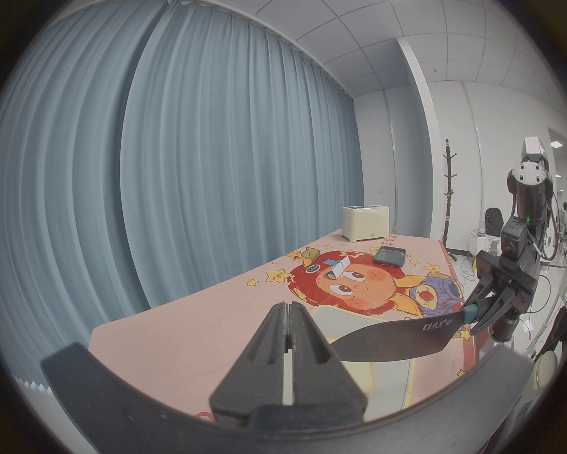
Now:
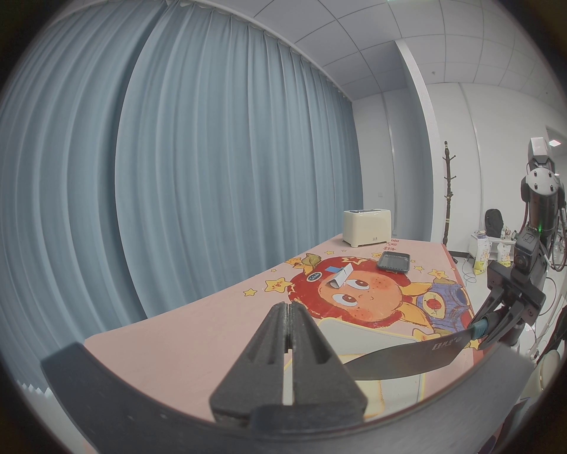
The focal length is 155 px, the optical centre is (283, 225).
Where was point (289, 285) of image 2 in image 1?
[289, 276]
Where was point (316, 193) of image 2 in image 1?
[316, 189]
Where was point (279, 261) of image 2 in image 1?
[279, 254]
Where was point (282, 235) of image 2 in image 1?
[282, 230]
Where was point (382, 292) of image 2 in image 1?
[377, 283]
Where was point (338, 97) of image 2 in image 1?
[340, 94]
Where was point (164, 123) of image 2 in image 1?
[167, 120]
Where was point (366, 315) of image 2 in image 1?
[360, 304]
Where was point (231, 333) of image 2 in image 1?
[234, 319]
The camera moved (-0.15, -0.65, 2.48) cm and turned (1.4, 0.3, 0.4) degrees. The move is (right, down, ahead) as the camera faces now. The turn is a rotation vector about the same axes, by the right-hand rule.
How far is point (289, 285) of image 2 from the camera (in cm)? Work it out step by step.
Same point in image 1: (289, 276)
Lens distortion: small
Corrected for the turn = (289, 276) rotated by (-1.4, -0.3, -0.4) degrees = (289, 280)
Parallax in y = 280 - 285 = -5 px, too small to triangulate
Depth by eye ~ 42.0 cm
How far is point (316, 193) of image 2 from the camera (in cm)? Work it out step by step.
Same point in image 1: (316, 189)
Lens distortion: small
Corrected for the turn = (316, 189) rotated by (-1.4, -0.3, -0.4) degrees = (315, 193)
Parallax in x = 315 - 316 = -1 px, too small to triangulate
Depth by eye ~ 157.7 cm
